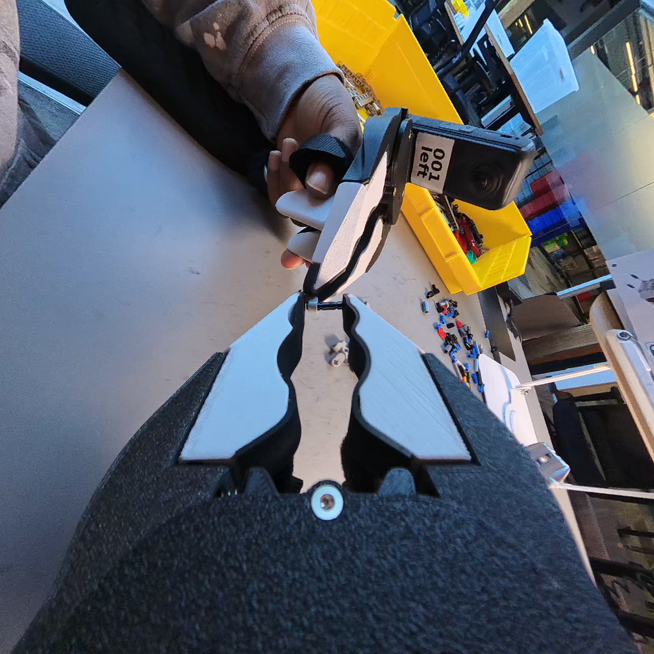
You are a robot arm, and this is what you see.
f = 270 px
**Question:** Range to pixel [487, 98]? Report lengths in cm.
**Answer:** 317.3 centimetres

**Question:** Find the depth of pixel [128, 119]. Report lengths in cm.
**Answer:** 19.4 centimetres

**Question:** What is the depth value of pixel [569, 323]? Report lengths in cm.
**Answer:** 218.5 centimetres

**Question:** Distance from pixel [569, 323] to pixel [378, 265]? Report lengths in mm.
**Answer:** 2621 millimetres

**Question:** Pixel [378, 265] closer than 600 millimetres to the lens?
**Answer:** Yes

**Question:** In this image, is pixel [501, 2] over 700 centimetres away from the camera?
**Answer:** No

